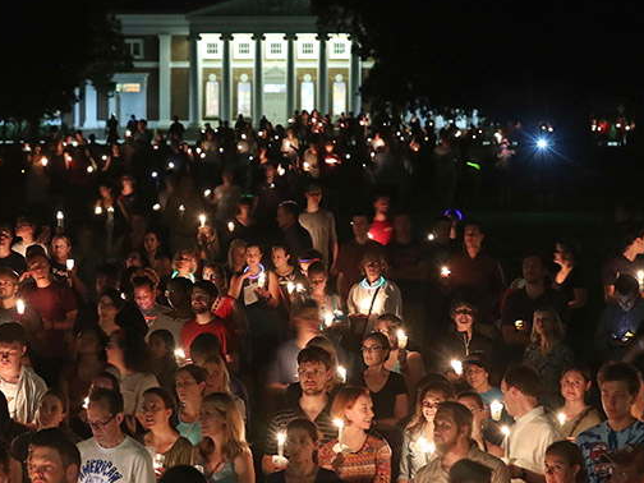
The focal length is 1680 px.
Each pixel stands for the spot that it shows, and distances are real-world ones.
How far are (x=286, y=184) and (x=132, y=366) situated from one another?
48.2ft

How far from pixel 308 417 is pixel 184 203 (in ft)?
34.4

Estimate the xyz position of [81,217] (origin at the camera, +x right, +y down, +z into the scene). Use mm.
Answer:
(-3618, -354, 25368)

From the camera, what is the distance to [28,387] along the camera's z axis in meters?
10.4

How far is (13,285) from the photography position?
43.7 feet

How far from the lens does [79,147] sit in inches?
1341

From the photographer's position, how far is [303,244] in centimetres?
1728

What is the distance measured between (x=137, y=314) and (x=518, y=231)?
20.1 metres

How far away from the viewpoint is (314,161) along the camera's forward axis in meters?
34.3

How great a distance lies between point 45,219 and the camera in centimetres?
2810

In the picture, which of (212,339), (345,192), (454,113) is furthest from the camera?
(454,113)

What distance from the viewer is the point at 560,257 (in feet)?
46.9

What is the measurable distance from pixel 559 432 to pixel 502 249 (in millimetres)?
19407

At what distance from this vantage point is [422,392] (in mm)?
8963

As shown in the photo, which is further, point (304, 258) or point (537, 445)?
point (304, 258)

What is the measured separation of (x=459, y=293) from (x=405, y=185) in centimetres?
1728

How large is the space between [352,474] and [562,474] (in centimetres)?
134

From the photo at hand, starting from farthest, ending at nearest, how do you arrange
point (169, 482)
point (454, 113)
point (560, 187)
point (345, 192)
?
1. point (454, 113)
2. point (560, 187)
3. point (345, 192)
4. point (169, 482)

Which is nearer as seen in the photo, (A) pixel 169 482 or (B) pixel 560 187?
(A) pixel 169 482

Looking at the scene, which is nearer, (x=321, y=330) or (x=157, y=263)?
(x=321, y=330)

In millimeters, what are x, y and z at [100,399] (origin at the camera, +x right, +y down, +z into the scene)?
(-1069, 762, 8120)

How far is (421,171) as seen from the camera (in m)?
45.0

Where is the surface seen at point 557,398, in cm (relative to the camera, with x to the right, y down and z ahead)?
(152, 101, 1076)
